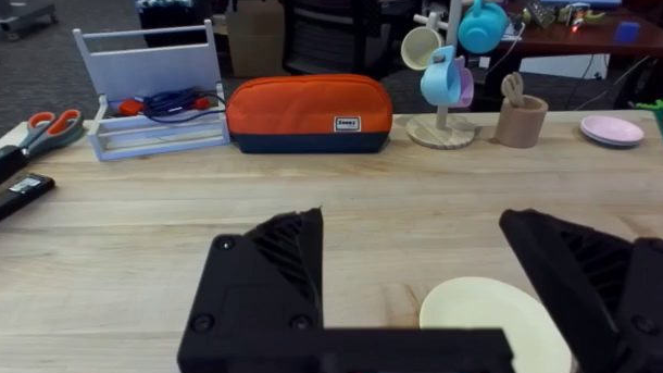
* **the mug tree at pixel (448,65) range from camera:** 51 cm
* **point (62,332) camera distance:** 33 cm
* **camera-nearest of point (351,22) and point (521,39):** point (521,39)
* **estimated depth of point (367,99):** 54 cm
